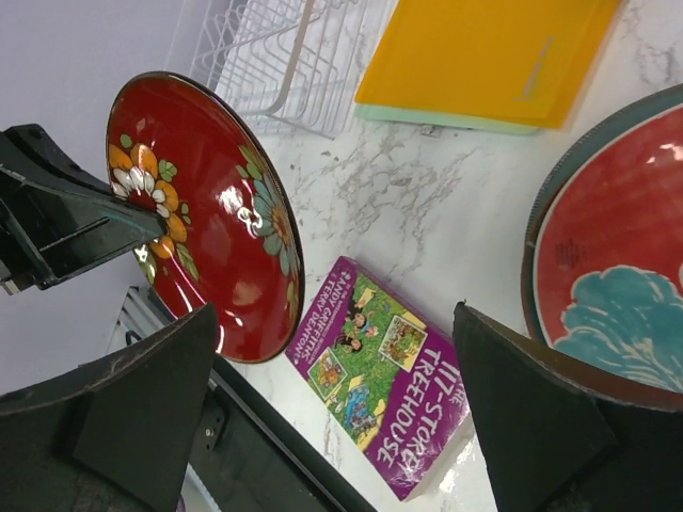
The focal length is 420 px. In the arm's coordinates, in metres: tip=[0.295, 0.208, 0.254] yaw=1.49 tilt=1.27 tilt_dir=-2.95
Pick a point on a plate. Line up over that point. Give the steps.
Plate: pixel (186, 160)
Going straight down, the gripper lands at: (532, 352)
Offset right in the picture ≈ -0.090 m
Offset up in the picture ≈ 0.090 m
Picture right, in the arm's axes = (cos(yaw), sin(yaw)) = (cos(1.49), sin(1.49)) = (0.081, 0.997)
Picture up, in the arm's axes = (-sin(yaw), cos(yaw)) = (-0.997, 0.081)
Move = offset right * picture right + offset up * picture up = -0.090 * (0.081, 0.997) + 0.090 * (-0.997, 0.081) = (-0.097, -0.082) m
Goal = tip + move = (0.295, 0.208) + (-0.097, -0.082) = (0.198, 0.126) m
Distance to move = sqrt((-0.097)^2 + (-0.082)^2) = 0.127 m
Already lined up (within 0.02 m)? 0.127 >= 0.02, so no
